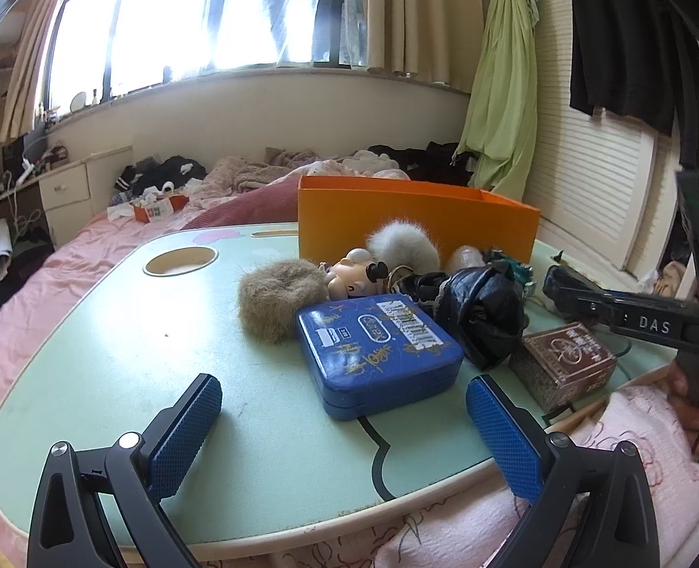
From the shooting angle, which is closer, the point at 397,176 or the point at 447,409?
the point at 447,409

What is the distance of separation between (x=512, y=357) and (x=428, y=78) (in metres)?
1.48

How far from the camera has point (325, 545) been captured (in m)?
0.07

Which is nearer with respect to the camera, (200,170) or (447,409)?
(447,409)

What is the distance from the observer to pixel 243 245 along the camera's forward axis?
298 mm

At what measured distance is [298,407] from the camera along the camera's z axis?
114 mm

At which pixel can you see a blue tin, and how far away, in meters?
[376,350], 0.119 meters

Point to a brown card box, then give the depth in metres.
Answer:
(566, 360), 0.112 metres

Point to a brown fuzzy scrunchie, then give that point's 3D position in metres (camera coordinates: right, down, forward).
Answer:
(280,297), at (-0.035, 0.007, 0.148)

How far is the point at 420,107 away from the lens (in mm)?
1277

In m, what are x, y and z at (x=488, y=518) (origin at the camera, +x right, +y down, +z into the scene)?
(0.049, 0.081, 0.068)

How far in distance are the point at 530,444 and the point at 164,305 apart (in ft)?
0.73

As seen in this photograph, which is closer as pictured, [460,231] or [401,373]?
[401,373]

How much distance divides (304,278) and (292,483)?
4.29 inches

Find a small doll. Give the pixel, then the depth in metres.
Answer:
[358,275], 0.181 metres

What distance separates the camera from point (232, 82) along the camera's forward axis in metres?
1.10

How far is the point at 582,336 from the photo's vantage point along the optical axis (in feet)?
0.42

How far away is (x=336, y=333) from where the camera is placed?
12.8cm

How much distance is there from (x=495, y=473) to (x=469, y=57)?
1.69 meters

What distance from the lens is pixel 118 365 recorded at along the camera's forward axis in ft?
0.39

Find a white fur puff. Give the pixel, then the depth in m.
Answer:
(403,244), 0.189 m

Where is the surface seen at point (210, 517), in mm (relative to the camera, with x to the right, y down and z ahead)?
(-44, 75, 63)
